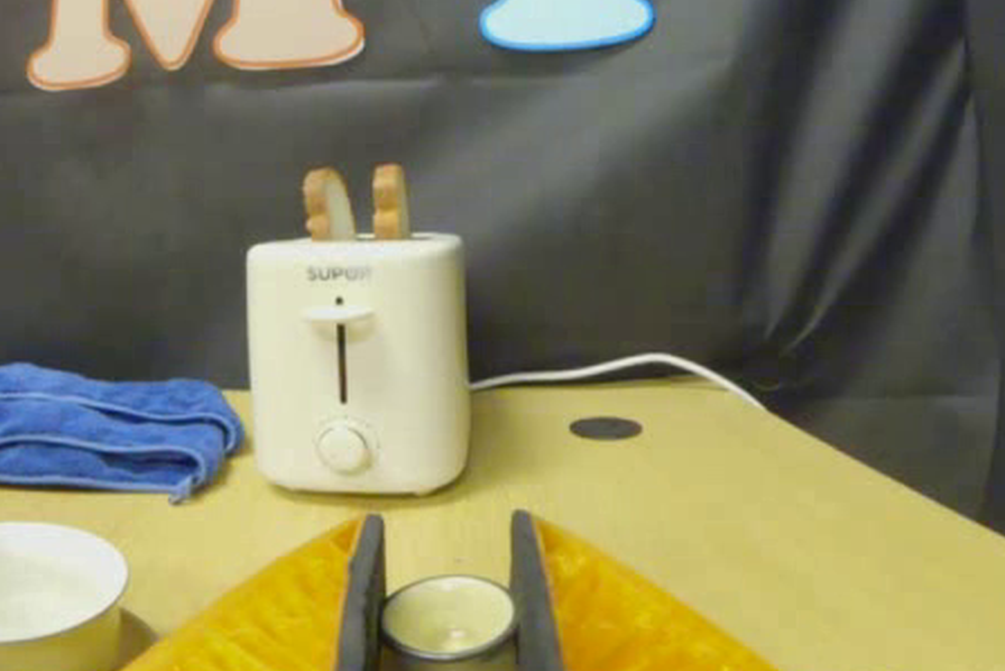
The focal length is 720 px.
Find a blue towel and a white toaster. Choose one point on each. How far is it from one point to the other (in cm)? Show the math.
Blue towel: at (21, 425), depth ≈ 43.6 cm
White toaster: at (360, 297), depth ≈ 44.5 cm
Offset in the image plane ≈ 27.9 cm
Depth offset = 44.5 - 43.6 = 0.9 cm
Distance = √(offset in the image plane² + depth offset²) = √(27.9² + 0.9²) = 27.9 cm
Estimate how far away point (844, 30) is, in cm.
68.1
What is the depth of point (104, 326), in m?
0.745
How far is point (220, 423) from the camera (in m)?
0.538
